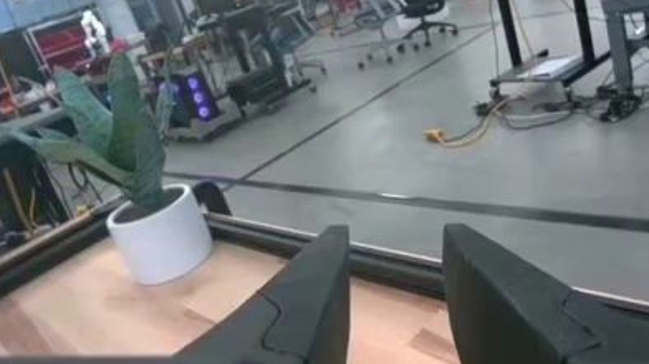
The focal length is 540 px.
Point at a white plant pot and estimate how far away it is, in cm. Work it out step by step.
Position in the image: (164, 244)
Opposite edges: (121, 254), (203, 218)
Size in pixels = sqrt((203 - 121)**2 + (254 - 218)**2) = 90 px
Actual size ~ 9.2 cm
Depth = focal length * actual size / size in pixels = 540 * 9.2 / 90 = 55.2 cm
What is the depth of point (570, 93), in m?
3.22
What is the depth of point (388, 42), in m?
5.64
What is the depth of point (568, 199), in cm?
222.2
